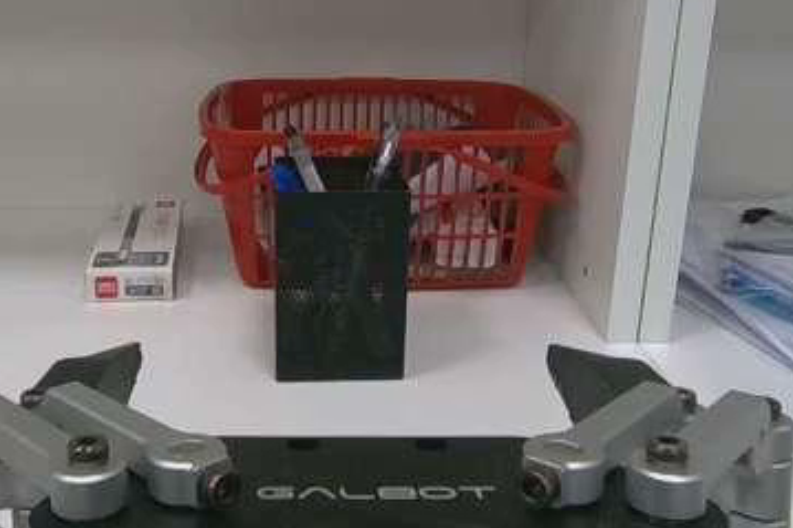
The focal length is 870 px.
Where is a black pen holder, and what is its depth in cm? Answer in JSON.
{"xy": [341, 239], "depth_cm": 45.5}
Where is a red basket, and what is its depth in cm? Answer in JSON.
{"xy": [478, 140], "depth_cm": 54.5}
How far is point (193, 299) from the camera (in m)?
0.58
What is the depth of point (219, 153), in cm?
56.0
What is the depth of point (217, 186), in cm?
56.0
